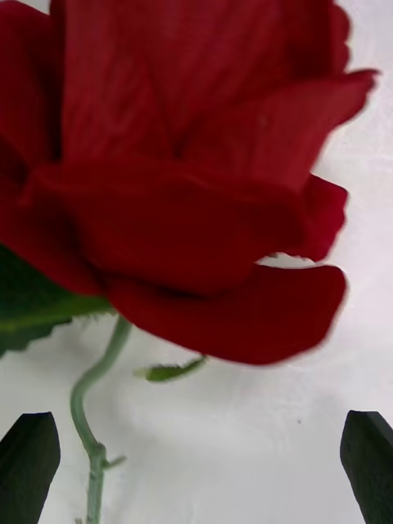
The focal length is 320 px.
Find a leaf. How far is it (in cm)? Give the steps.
Pixel: (155, 373)
Opposite edges: (142, 377), (203, 364)
Size in the image = √((203 - 142)² + (377 - 364)²) = 62 px
Actual size ≈ 2.7 cm
Distance = focal length × actual size / size in the image = 320 × 2.7 / 62 = 13.9 cm
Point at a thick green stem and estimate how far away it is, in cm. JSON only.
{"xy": [97, 453], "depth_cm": 14.7}
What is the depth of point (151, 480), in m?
0.151
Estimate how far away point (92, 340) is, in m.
0.131
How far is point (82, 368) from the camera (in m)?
0.134
